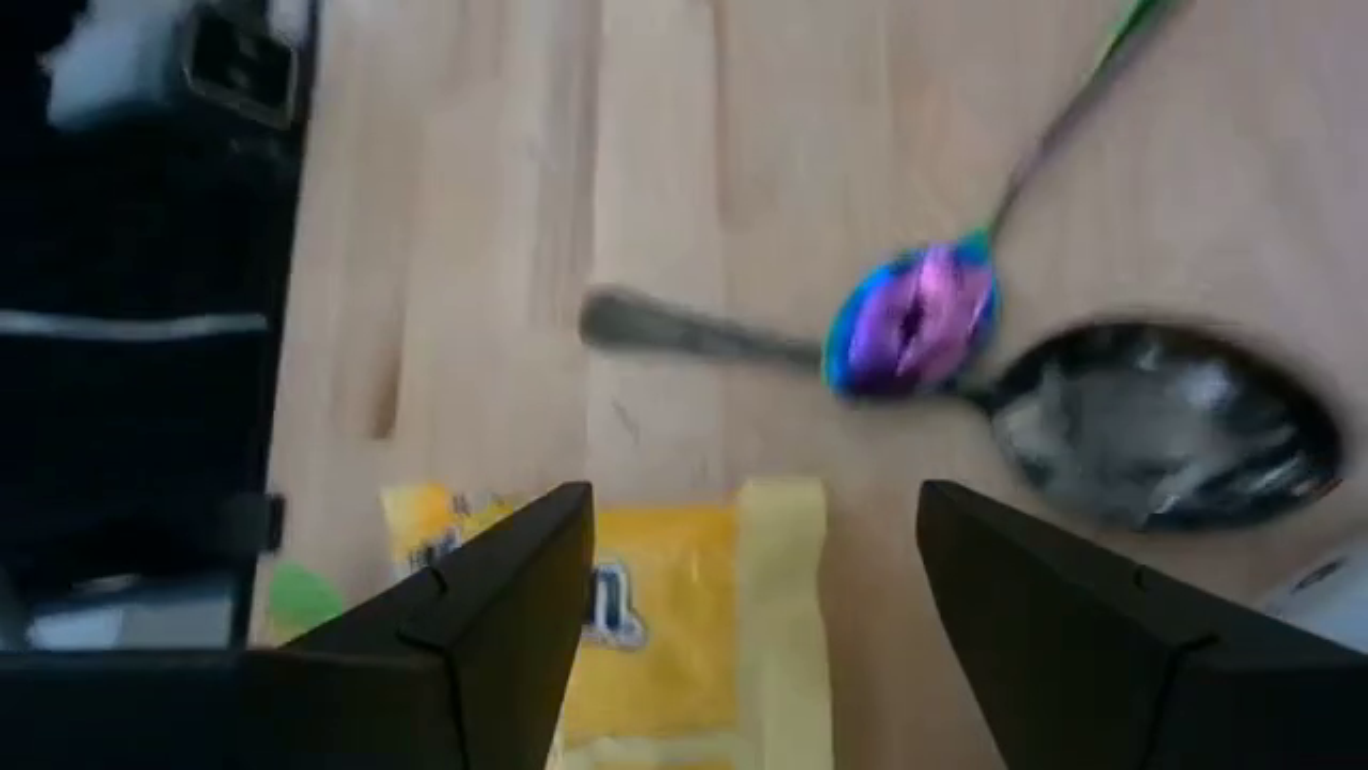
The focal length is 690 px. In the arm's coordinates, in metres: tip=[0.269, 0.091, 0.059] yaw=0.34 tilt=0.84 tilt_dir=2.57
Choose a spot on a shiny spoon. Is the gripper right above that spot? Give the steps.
Shiny spoon: pixel (1155, 437)
Going straight down, the gripper lands at: (877, 527)
Offset right in the image ≈ 0.054 m
Offset up in the image ≈ 0.013 m
Image right, in the arm's axes = (cos(yaw), sin(yaw)) = (cos(0.34), sin(0.34)) = (0.943, 0.333)
Image up, in the arm's axes = (-sin(yaw), cos(yaw)) = (-0.333, 0.943)
Move = offset right × image right + offset up × image up = 0.054 × (0.943, 0.333) + 0.013 × (-0.333, 0.943) = (0.047, 0.030) m
Target = tip + move = (0.269, 0.091) + (0.047, 0.030) = (0.316, 0.121) m
Distance to move = √(0.047² + 0.030²) = 0.056 m
Lined up (within 0.02 m)? 0.056 ≥ 0.02, so no
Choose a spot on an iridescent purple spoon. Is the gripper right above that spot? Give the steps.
Iridescent purple spoon: pixel (920, 321)
Going straight down, the gripper lands at: (877, 527)
Offset right in the image ≈ 0.019 m
Offset up in the image ≈ 0.038 m
Image right, in the arm's axes = (cos(yaw), sin(yaw)) = (cos(0.34), sin(0.34)) = (0.943, 0.333)
Image up, in the arm's axes = (-sin(yaw), cos(yaw)) = (-0.333, 0.943)
Move = offset right × image right + offset up × image up = 0.019 × (0.943, 0.333) + 0.038 × (-0.333, 0.943) = (0.005, 0.042) m
Target = tip + move = (0.269, 0.091) + (0.005, 0.042) = (0.274, 0.133) m
Distance to move = √(0.005² + 0.042²) = 0.042 m
Lined up (within 0.02 m)? 0.042 ≥ 0.02, so no
